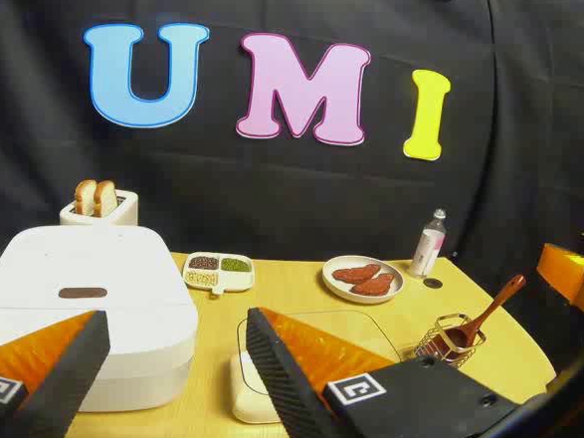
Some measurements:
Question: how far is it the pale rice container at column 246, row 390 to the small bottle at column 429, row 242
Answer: 22.7 inches

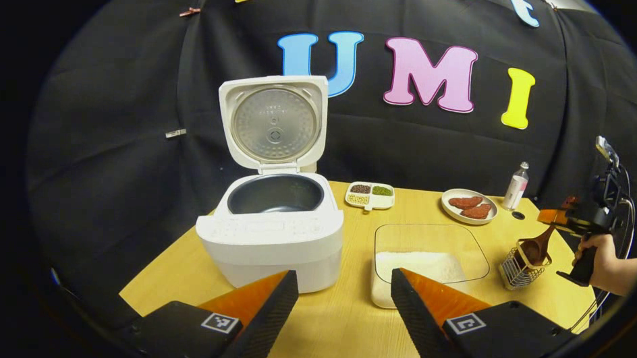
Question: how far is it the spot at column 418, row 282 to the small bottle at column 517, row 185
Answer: 27.3 inches

